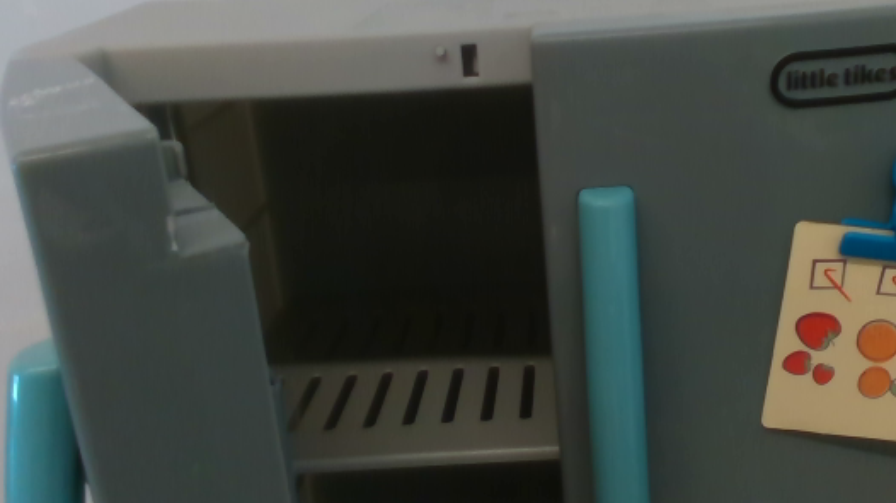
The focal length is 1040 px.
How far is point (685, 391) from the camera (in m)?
0.346
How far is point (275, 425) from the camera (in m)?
0.259
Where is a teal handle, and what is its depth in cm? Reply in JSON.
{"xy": [607, 208], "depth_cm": 31.7}
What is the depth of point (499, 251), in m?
0.567
